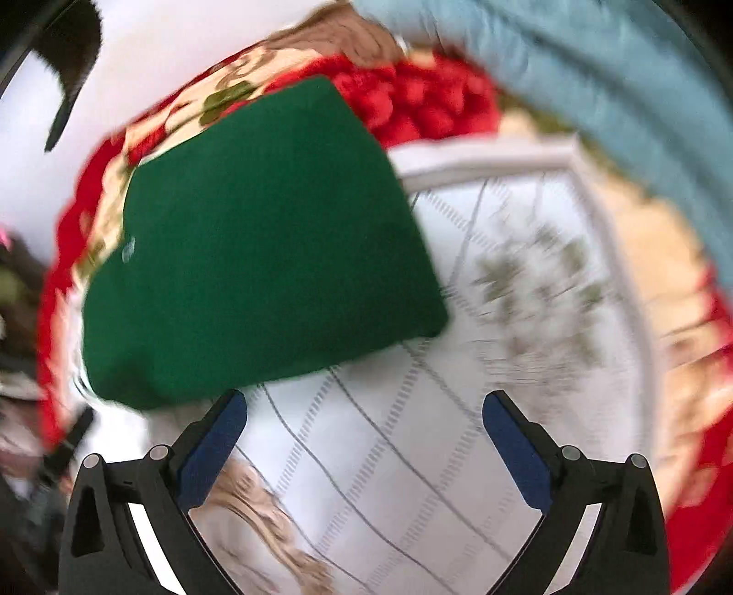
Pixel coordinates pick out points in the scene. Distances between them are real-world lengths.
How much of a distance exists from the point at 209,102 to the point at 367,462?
690 mm

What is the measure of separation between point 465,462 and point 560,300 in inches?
7.16

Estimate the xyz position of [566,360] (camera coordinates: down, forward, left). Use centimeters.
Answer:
(4.7, 21.8, -19.2)

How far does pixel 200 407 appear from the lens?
0.273 m

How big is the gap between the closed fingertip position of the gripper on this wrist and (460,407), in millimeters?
137

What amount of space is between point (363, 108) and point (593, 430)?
0.486 m

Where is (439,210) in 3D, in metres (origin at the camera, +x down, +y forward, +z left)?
(-0.108, 0.275, -0.074)

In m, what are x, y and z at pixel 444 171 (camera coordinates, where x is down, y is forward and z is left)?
(-0.158, 0.275, -0.085)

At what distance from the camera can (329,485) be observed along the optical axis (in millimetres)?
232

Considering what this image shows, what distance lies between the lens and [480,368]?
234mm

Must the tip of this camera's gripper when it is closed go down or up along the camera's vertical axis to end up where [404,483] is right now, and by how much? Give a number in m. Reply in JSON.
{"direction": "down", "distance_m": 0.122}

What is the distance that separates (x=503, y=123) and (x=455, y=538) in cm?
49.9

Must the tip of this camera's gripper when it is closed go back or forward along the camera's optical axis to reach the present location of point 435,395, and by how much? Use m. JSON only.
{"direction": "forward", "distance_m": 0.107}

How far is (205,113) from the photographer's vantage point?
0.398 m

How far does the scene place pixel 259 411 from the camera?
0.262 meters

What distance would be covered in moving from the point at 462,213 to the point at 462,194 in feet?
0.089

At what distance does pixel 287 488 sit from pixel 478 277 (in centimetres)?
28.7

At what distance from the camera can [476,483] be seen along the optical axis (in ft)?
0.688

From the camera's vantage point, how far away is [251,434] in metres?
0.258

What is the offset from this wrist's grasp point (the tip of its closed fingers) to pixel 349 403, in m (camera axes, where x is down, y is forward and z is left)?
(0.048, 0.121, 0.019)

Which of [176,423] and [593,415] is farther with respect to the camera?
[176,423]

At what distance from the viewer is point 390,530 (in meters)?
0.212

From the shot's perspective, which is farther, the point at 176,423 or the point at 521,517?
the point at 176,423

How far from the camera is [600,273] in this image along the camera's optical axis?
0.744ft
